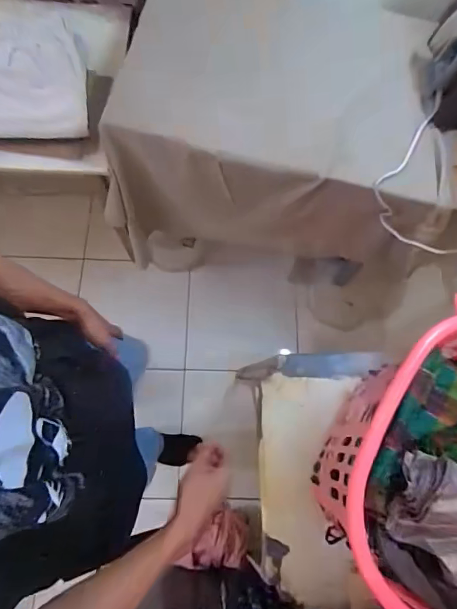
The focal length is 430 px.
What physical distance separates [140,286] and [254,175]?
0.871 m

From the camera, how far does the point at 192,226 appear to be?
4.060 feet

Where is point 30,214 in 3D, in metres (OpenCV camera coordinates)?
(-0.725, -0.334, 1.558)

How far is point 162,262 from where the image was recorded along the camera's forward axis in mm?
1608

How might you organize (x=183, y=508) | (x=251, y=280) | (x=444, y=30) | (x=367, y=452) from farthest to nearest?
(x=251, y=280) → (x=444, y=30) → (x=367, y=452) → (x=183, y=508)

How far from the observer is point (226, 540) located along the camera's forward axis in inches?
51.49

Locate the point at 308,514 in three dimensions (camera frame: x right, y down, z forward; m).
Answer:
(0.178, 0.458, 0.983)

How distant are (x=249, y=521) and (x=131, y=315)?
783 mm

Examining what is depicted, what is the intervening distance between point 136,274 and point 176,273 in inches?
6.01

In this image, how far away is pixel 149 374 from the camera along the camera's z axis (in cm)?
148.7

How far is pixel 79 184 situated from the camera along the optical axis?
5.078 ft

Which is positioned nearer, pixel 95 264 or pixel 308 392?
pixel 308 392

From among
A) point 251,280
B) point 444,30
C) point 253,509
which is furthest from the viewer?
point 251,280

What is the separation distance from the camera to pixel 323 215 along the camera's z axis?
0.952 meters

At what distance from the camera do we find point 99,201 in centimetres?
157.7

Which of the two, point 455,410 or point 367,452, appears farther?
point 455,410

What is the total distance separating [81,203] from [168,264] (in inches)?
15.49

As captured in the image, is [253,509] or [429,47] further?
[253,509]

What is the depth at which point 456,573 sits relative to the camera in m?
0.653

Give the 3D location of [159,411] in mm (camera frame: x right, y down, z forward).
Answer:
(-230, 353, 1472)

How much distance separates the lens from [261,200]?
3.110ft

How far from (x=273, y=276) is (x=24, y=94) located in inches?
37.20

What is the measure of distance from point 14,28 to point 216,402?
118.0 cm
